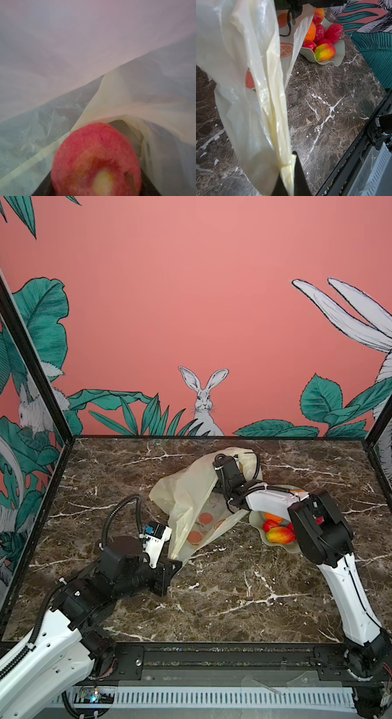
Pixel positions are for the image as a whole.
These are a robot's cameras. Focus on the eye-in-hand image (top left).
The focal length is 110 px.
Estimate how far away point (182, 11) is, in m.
0.157
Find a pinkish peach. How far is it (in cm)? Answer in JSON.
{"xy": [96, 158], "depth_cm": 6.6}
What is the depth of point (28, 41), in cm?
23.0
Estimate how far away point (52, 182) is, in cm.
6.7
